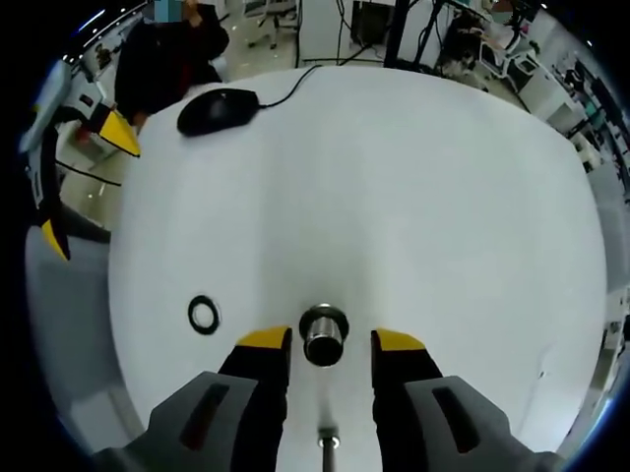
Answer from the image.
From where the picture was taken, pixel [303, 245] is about 0.165 m away.
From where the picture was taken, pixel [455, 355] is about 0.140 m away.
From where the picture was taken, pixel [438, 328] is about 0.147 m away.
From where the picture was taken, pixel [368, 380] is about 0.139 m away.
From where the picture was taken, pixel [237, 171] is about 0.181 m away.
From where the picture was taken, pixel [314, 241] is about 0.165 m away.
